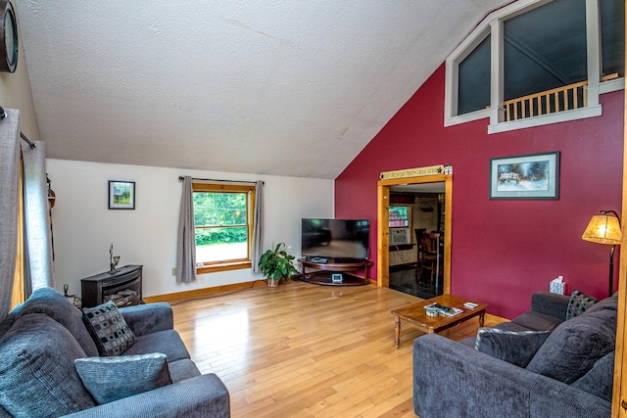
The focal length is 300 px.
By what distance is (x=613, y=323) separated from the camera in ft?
5.10

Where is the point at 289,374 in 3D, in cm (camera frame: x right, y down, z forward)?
(-21, 142, 255)

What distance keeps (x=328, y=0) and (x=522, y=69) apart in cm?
299

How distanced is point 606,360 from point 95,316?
9.39 feet

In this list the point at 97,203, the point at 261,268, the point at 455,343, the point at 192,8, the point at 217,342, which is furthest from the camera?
the point at 261,268

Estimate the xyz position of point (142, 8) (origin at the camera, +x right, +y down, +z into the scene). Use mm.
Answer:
(-1480, -1739, 2572)

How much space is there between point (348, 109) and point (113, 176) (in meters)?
3.55

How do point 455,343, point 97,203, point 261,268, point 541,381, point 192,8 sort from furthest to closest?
1. point 261,268
2. point 97,203
3. point 192,8
4. point 455,343
5. point 541,381

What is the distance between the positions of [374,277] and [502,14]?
14.1 ft

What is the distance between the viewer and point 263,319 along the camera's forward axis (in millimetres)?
3797

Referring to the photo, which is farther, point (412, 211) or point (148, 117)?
point (412, 211)

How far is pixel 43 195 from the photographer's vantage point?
83.2 inches

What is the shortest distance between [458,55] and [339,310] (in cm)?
396

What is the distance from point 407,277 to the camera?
616 cm

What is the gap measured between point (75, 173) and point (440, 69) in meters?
5.32

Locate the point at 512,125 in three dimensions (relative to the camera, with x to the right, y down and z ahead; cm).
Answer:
(241, -101, 359)

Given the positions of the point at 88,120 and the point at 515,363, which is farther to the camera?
the point at 88,120

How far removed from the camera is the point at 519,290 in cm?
359

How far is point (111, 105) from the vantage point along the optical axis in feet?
11.0

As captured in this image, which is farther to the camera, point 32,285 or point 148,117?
point 148,117

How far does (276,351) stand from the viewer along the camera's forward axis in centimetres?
295

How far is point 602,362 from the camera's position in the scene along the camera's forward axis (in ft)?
4.34

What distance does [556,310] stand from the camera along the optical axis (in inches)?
110
